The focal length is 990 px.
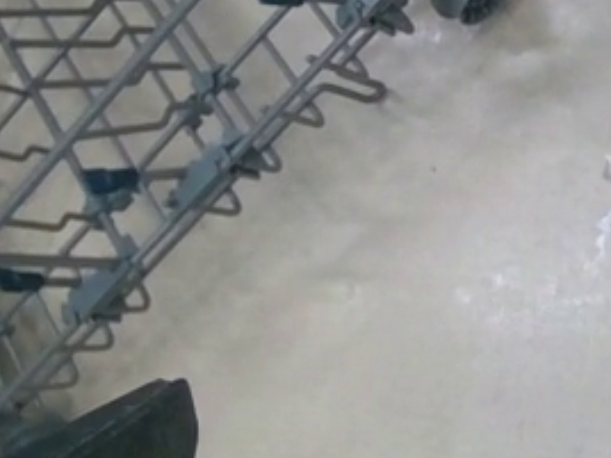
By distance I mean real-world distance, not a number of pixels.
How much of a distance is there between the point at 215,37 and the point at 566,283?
233 mm

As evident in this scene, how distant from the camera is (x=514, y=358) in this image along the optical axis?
1.402 ft

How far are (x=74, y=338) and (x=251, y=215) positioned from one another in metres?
0.100

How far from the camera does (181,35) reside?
0.545m

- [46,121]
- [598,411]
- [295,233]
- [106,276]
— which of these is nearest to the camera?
[598,411]

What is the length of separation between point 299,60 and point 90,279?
0.479 ft

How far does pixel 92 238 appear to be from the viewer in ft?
1.864

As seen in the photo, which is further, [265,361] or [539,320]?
[265,361]

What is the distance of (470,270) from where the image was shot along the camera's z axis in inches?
17.39

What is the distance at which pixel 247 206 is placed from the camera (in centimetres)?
51.5

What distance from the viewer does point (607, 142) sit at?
0.409 meters

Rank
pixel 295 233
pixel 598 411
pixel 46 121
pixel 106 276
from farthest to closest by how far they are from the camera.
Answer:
pixel 46 121
pixel 295 233
pixel 106 276
pixel 598 411

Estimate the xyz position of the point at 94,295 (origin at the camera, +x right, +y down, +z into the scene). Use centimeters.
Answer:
(-8.8, 2.7, 45.3)

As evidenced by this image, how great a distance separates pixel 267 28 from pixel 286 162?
0.220 feet

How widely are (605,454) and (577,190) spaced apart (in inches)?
4.37

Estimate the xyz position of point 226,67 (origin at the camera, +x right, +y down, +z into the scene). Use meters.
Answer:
(-0.037, -0.080, 0.498)

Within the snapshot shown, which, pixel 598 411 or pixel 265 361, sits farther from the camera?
pixel 265 361

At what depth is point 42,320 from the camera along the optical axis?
0.573 metres

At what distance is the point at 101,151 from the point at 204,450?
17.2cm

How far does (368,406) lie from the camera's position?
0.466 metres

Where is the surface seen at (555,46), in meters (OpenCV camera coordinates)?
(0.111, -0.081, 0.426)

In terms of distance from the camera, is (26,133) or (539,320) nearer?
(539,320)

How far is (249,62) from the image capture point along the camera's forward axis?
0.518 m
